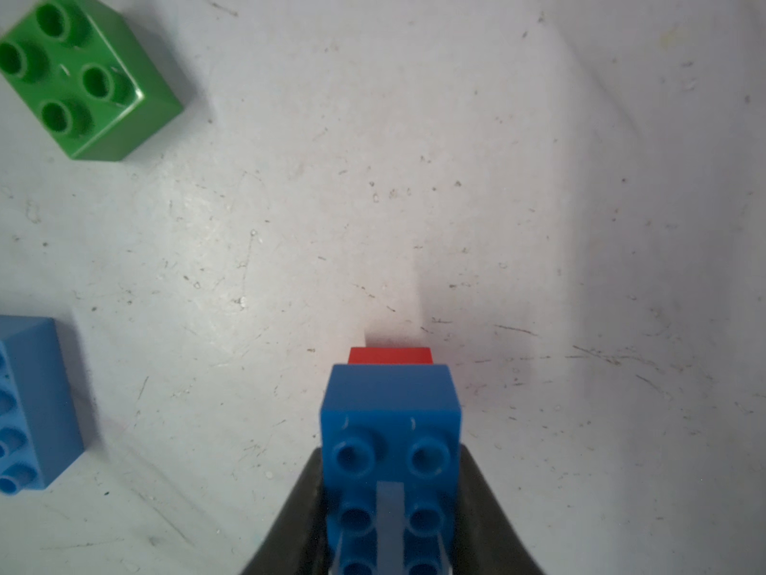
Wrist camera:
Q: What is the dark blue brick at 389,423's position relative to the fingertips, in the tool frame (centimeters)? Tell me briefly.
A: That's 0.0 cm right, 2.8 cm up and 1.1 cm back.
